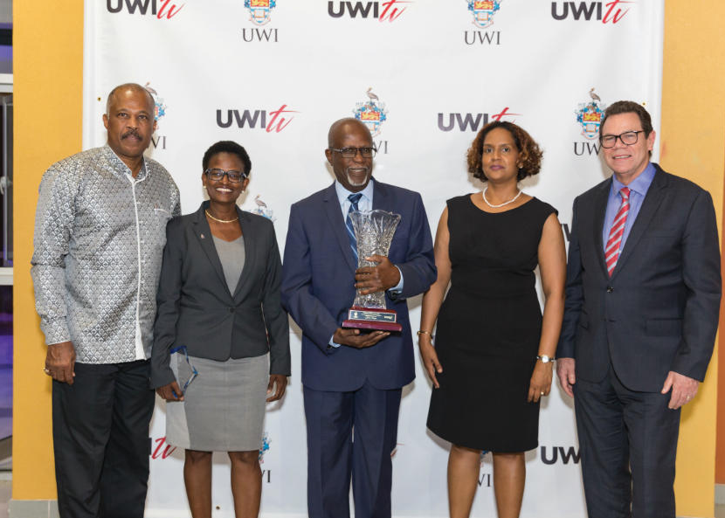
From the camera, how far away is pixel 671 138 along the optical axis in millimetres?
3187

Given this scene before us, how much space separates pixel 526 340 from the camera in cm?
251

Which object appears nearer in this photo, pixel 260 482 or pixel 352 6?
pixel 260 482

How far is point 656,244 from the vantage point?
217 cm

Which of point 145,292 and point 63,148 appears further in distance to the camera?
point 63,148

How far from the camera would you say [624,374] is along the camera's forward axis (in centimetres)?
222

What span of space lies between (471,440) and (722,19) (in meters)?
2.43

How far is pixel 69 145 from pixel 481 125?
212cm

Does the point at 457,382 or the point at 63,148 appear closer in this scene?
the point at 457,382

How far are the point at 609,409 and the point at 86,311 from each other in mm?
1984

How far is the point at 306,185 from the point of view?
3225 millimetres

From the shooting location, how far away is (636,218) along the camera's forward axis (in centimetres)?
223

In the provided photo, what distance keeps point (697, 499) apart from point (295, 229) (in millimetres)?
2510

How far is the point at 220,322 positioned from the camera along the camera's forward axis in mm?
2450

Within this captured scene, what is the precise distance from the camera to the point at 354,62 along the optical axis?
10.4ft

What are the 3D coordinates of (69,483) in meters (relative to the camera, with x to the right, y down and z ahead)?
(-1.12, 0.86, 2.43)

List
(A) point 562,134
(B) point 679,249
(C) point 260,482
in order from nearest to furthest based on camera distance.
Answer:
(B) point 679,249 < (C) point 260,482 < (A) point 562,134

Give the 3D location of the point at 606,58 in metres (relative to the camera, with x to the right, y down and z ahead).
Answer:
(1.21, -1.00, 3.11)

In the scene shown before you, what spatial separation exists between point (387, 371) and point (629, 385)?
2.93ft

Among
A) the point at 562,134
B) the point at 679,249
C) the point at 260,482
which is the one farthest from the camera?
the point at 562,134

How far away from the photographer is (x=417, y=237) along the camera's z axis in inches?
101

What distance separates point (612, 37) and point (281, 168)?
5.82 feet

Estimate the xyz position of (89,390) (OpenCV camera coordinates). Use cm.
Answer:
(-103, 50, 240)
